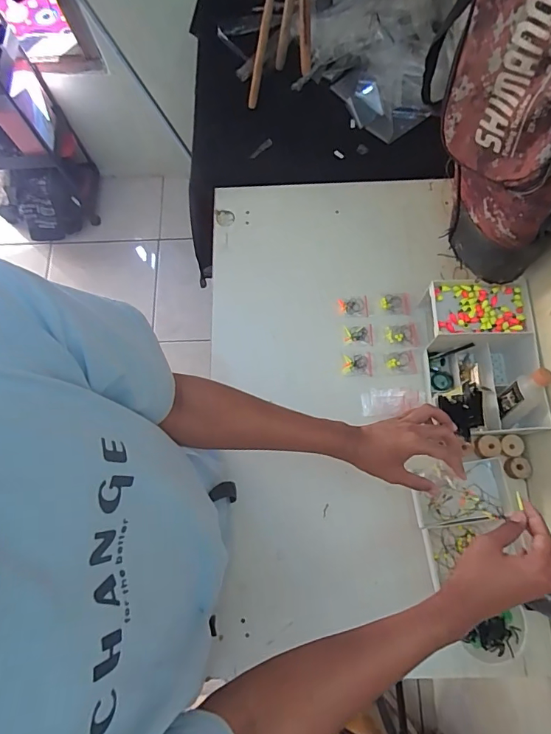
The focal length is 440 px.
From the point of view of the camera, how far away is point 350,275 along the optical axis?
0.775 meters

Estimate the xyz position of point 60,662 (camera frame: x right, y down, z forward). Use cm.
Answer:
(-11.2, 15.5, 23.7)

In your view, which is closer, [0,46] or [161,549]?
[161,549]

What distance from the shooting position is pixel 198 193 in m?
0.875

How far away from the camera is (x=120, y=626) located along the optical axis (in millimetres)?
285

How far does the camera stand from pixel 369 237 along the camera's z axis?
0.794 metres

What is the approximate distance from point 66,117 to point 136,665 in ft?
5.099

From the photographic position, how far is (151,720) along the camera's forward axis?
300 mm

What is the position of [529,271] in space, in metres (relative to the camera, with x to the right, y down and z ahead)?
(0.376, -0.142, 0.634)

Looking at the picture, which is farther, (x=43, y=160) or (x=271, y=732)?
(x=43, y=160)

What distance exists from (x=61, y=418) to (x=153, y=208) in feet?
4.769

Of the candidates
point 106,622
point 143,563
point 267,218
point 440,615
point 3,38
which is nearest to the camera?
point 106,622

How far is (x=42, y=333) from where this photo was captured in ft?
0.871

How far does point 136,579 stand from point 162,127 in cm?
142.8

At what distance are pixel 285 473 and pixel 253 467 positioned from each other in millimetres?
50

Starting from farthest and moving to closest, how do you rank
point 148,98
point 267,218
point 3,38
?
point 148,98 > point 3,38 > point 267,218

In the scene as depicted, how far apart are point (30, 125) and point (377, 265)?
1.066m

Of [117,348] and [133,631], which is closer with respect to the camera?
[133,631]

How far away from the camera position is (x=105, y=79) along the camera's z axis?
4.058 ft

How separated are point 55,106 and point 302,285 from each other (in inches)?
43.40

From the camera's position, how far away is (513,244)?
555mm

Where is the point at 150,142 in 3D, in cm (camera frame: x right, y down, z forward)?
(-41.0, -74.4, 144.5)

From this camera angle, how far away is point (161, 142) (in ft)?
4.754
